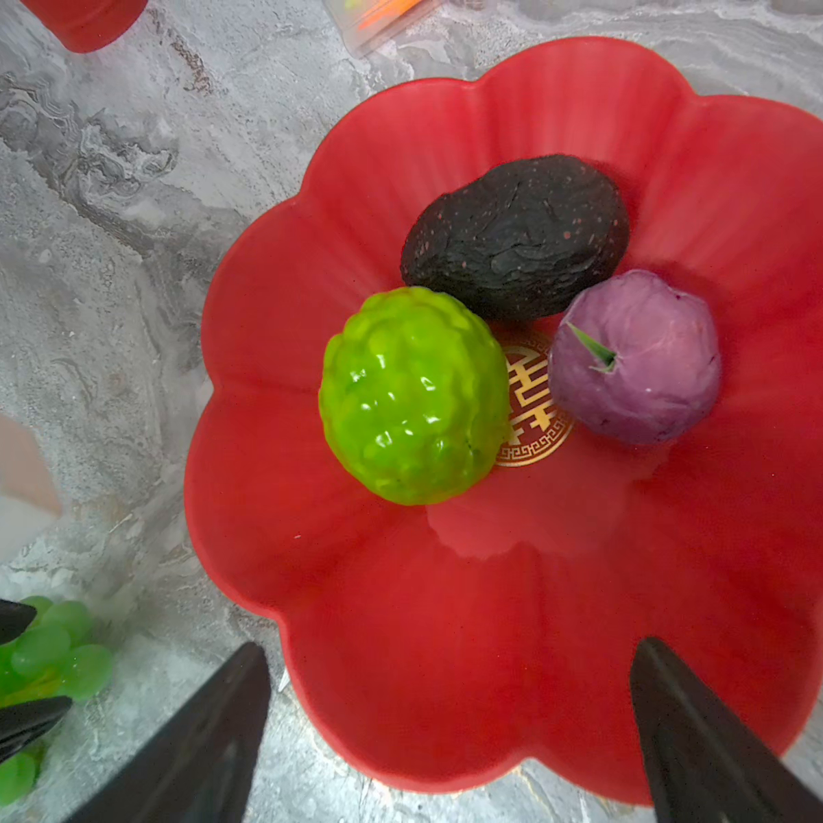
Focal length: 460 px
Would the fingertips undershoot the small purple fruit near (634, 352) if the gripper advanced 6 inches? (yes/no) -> No
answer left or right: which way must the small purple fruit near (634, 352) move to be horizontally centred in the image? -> Left
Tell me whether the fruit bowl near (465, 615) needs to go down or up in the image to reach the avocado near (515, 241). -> Up
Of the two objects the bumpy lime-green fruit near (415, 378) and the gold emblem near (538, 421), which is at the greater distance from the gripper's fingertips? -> The gold emblem
